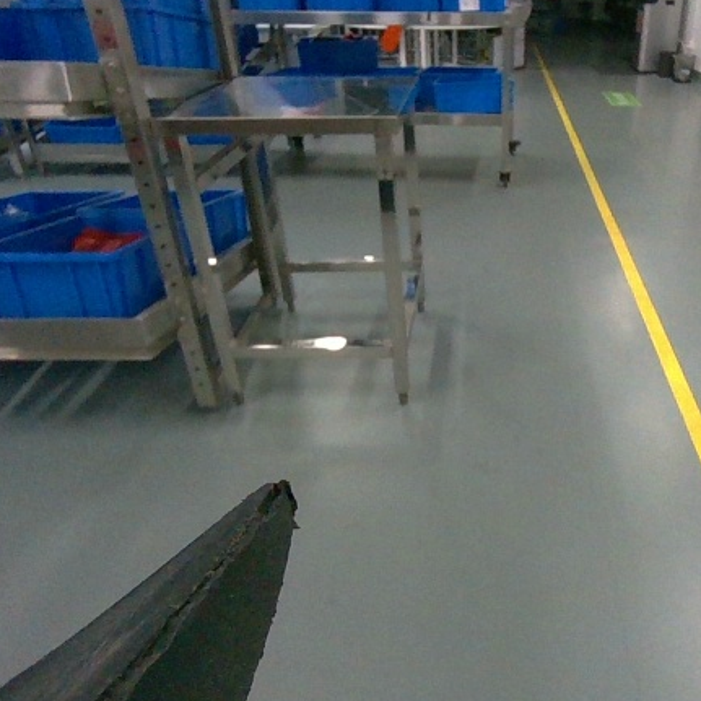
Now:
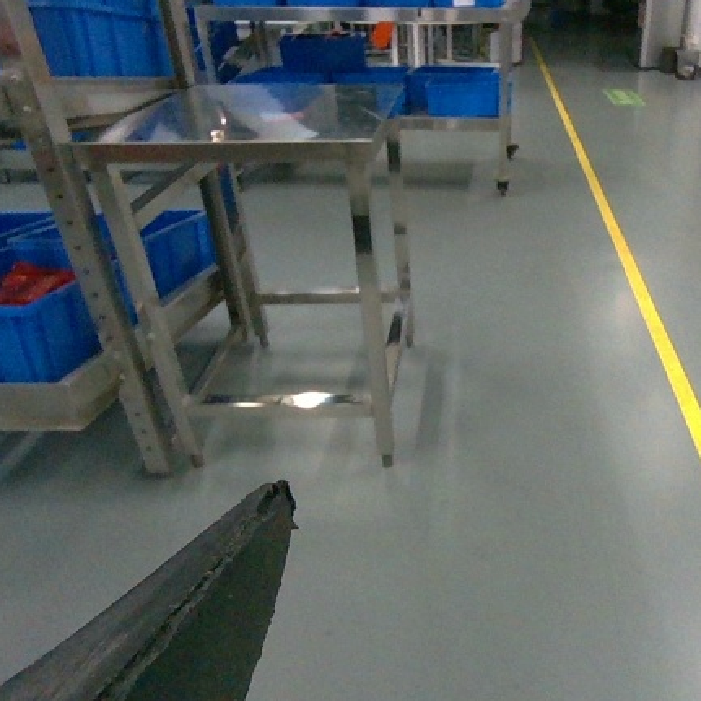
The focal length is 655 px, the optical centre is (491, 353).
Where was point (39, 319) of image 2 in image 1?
[119, 265]
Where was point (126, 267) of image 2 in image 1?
[189, 224]
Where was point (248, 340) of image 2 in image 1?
[276, 306]
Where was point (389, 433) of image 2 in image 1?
[405, 375]
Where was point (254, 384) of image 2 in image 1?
[285, 339]
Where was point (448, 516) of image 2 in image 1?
[456, 441]
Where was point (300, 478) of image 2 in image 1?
[327, 412]
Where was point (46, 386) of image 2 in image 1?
[123, 320]
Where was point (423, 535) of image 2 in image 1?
[435, 455]
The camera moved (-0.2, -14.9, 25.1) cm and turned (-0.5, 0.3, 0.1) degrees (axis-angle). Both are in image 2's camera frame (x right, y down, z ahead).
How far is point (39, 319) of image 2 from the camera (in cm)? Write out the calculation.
Match in image 1: (119, 265)
Lens distortion: small
Corrected for the turn = (119, 265) rotated by (0.5, -0.3, -0.1) degrees = (114, 260)
Disparity in x = 114 - 39 = 75 px
Pixels from centre = 114 - 491 = -377 px
Depth = (focal length × move right - pixels from centre × move ahead) / disparity = (655 × (-0.2) - (-377) × 25.1) / 75 = (-131 - (-9462.7)) / 75 = 9331.7 / 75 = 124.4 cm
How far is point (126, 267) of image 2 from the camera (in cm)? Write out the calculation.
Match in image 1: (189, 224)
Lens distortion: small
Corrected for the turn = (189, 224) rotated by (0.5, -0.3, -0.1) degrees = (184, 218)
Disparity in x = 184 - 126 = 58 px
Pixels from centre = 184 - 491 = -307 px
Depth = (focal length × move right - pixels from centre × move ahead) / disparity = (655 × (-0.2) - (-307) × 25.1) / 58 = (-131 - (-7705.7)) / 58 = 7574.7 / 58 = 130.6 cm
